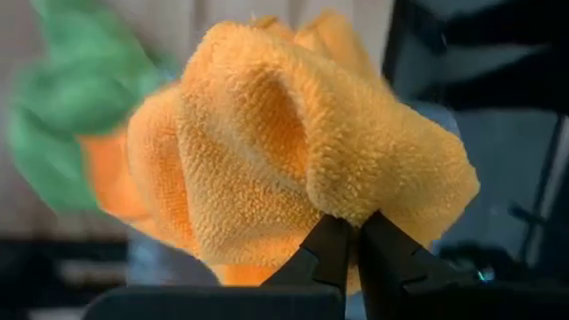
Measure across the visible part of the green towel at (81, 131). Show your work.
Physical span: about 20.1 cm
Opposite edges: (69, 209), (102, 6)
Span in pixels = sqrt((102 - 69)^2 + (209 - 6)^2) = 206 px
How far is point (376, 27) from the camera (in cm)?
40.4
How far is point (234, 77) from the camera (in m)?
0.09
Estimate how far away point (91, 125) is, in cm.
29.2
